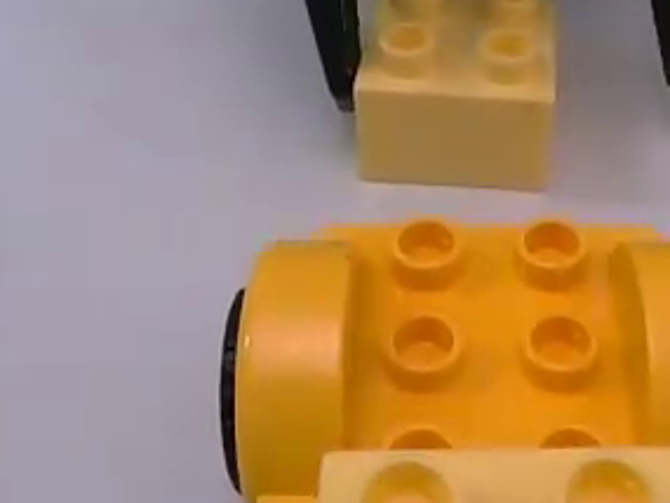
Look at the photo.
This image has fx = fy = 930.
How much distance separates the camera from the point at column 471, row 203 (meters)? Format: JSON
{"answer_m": 0.159}
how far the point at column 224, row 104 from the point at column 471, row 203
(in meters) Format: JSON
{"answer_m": 0.053}
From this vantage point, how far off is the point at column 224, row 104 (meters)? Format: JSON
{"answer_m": 0.183}
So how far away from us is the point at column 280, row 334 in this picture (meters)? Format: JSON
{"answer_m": 0.102}
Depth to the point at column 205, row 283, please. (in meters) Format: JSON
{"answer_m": 0.152}
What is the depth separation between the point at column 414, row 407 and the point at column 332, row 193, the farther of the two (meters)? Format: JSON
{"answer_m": 0.059}
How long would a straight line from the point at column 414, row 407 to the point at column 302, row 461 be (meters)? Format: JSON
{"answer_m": 0.015}
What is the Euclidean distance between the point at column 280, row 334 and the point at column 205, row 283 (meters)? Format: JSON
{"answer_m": 0.052}
